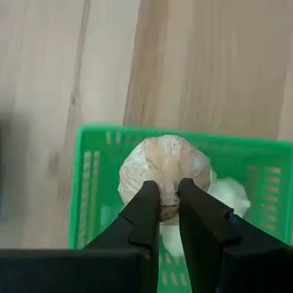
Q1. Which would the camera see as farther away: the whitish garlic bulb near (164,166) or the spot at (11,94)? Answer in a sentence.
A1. The spot at (11,94) is the more distant one.

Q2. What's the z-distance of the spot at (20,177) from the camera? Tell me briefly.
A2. Roughly 0.217 m from the viewpoint.

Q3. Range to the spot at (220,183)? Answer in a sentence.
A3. The depth is 0.198 m.

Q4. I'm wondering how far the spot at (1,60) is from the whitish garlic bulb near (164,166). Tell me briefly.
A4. Best guess: 0.179 m.

